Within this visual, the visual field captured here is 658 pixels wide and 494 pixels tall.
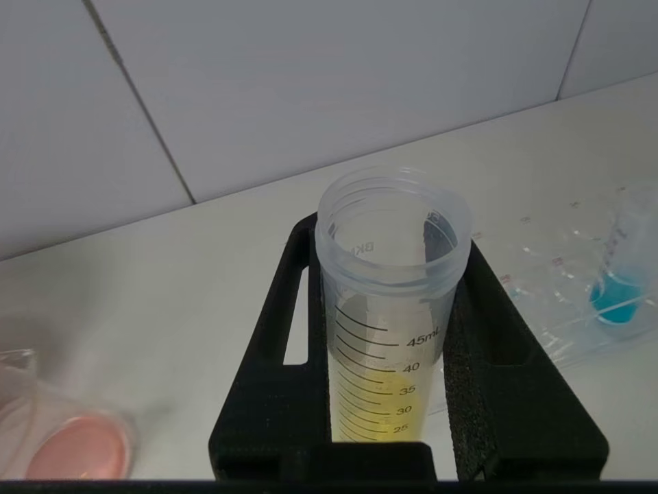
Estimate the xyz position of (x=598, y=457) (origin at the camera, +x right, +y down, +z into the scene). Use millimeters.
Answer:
(37, 29, 60)

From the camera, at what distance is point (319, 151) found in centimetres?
44.1

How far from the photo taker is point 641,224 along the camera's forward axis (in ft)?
0.828

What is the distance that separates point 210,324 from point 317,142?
0.648 ft

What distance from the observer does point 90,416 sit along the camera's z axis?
325 millimetres

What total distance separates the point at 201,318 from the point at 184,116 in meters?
0.167

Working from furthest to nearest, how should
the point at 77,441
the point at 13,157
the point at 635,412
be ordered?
the point at 13,157 → the point at 77,441 → the point at 635,412

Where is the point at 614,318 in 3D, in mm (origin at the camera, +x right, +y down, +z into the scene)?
(193, 48, 292)

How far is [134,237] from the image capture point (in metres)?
0.424

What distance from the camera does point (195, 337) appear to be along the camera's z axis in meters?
0.355

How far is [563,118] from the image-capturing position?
0.456m

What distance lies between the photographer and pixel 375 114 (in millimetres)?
424

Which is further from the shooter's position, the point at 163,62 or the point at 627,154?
the point at 627,154

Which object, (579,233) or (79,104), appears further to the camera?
(579,233)

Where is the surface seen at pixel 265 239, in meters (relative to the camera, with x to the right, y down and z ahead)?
(-0.057, -0.007, 0.405)

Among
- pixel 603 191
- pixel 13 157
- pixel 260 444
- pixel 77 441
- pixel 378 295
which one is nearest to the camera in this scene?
pixel 260 444

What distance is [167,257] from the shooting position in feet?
1.333

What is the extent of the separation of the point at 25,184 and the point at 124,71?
13.9cm

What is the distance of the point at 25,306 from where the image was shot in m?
0.392

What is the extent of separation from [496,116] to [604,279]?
0.252m

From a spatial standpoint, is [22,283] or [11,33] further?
[22,283]

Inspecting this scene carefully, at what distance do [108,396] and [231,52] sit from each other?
0.909 feet

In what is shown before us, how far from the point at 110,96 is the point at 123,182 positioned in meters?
0.087
